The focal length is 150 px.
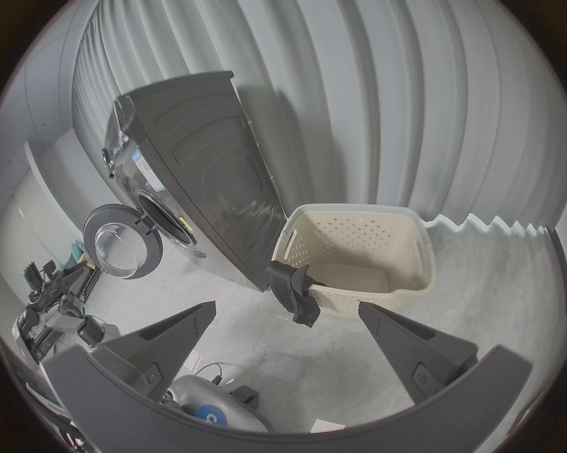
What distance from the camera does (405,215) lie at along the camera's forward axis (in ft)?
1.21

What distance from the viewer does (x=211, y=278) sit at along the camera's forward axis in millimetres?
862

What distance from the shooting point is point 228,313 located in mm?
677

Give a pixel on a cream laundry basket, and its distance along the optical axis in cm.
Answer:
[413, 218], 35.1 cm

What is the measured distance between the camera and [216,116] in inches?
14.89

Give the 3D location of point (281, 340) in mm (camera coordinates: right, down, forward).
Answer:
(-13, 464, 532)

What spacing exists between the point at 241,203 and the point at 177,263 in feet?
3.21

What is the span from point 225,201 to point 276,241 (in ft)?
1.19

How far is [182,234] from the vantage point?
2.192 ft

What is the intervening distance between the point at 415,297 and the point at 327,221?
0.35 meters

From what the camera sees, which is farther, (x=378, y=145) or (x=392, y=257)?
(x=378, y=145)

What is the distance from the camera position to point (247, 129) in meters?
0.50

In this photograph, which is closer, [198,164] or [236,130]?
[198,164]

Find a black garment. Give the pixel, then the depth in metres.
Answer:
(292,289), 0.334 metres

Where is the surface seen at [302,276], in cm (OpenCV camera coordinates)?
(4.1, 11.2, 32.9)

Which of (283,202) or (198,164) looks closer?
(198,164)

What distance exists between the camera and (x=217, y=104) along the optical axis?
1.207 feet

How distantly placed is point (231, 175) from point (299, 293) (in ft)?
1.31

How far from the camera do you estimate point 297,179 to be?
83.0 cm

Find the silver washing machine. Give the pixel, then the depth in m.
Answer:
(200, 165), 0.362 m
